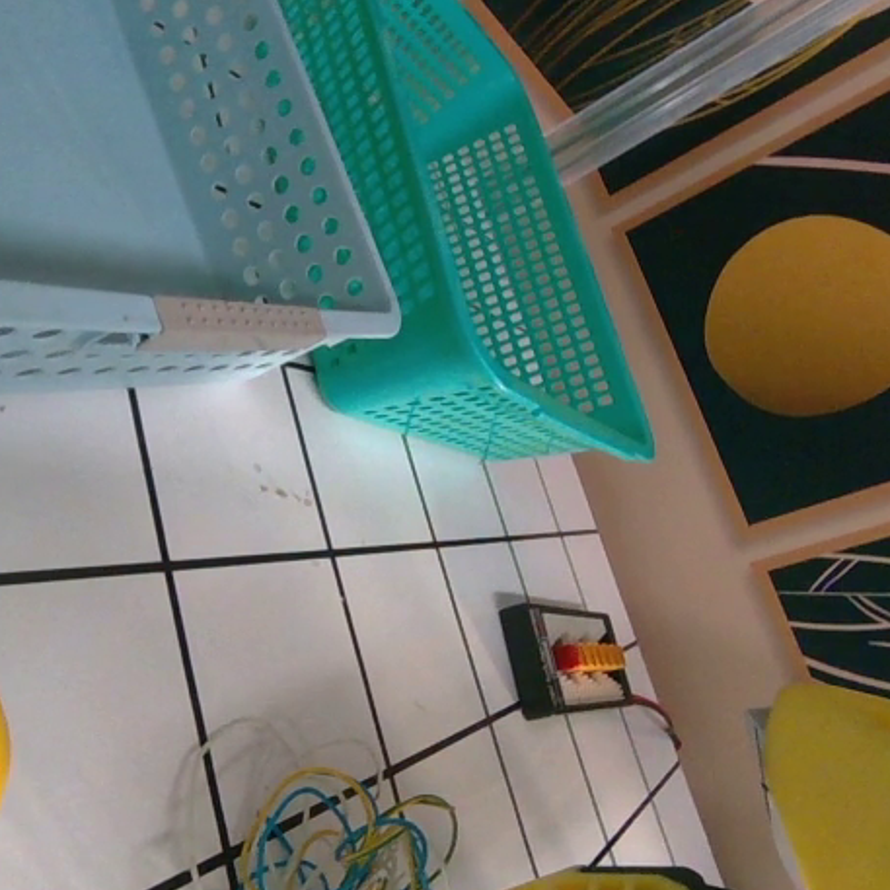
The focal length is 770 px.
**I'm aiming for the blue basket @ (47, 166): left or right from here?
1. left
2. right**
1

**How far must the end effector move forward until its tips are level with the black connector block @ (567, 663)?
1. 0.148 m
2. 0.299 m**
2

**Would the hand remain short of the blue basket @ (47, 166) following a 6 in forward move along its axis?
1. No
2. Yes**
2

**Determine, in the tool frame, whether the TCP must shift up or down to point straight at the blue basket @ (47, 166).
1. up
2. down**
1

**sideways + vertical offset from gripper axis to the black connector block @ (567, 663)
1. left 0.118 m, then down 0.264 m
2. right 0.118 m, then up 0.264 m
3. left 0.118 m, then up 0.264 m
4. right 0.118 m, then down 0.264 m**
4

